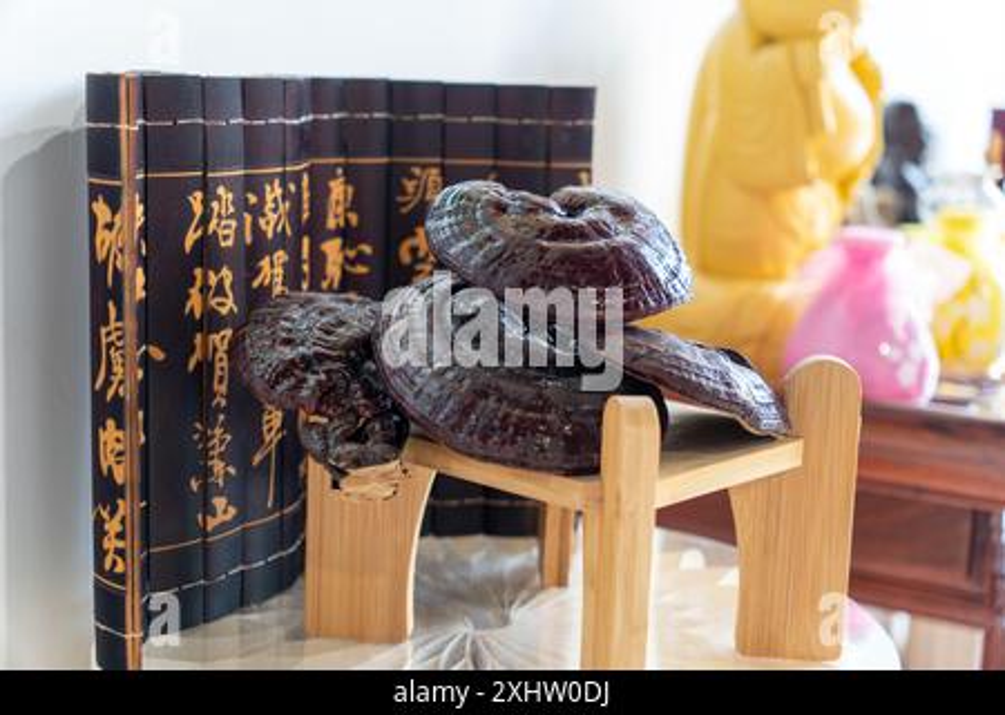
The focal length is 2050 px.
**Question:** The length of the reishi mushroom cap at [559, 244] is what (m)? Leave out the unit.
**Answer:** 0.095

